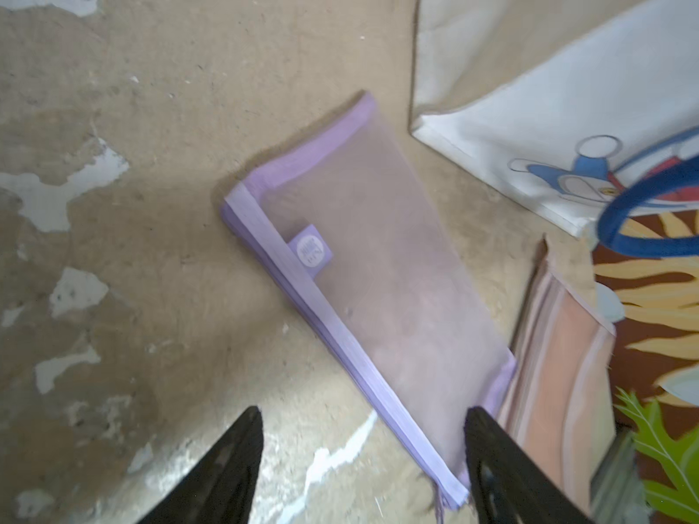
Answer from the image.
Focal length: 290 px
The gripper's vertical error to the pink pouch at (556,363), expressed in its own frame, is 119 mm down.
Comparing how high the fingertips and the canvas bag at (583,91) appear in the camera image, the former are lower.
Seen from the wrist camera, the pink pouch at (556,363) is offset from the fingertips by 180 mm to the right.
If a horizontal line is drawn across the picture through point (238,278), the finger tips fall below it.
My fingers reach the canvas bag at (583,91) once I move 121 mm to the right, 92 mm up and 122 mm forward.
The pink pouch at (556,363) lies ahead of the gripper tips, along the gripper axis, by 143 mm.
